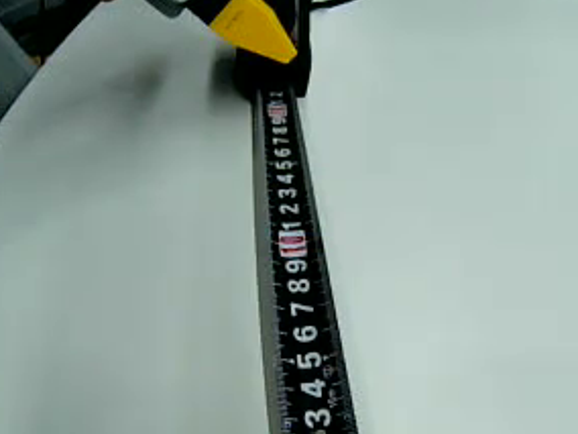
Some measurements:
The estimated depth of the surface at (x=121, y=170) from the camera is 22.9cm.
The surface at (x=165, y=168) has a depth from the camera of 22.7cm.
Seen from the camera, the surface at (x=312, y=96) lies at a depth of 26.7cm.
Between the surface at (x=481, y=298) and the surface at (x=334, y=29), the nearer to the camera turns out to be the surface at (x=481, y=298).
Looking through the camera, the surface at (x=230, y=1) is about 22.0cm away.
